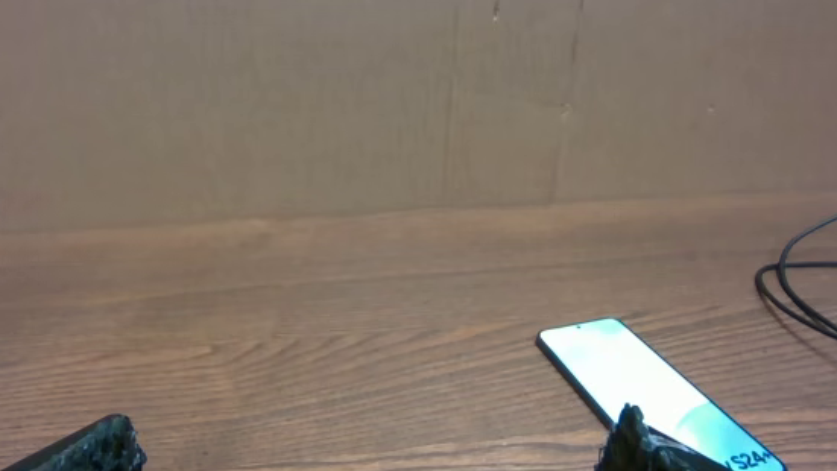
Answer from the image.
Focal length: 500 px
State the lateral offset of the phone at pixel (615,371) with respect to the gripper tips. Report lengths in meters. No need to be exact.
0.17 m right
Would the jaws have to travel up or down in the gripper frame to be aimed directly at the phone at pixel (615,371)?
down
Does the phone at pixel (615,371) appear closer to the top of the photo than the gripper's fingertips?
yes
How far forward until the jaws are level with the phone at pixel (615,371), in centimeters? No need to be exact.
21 cm
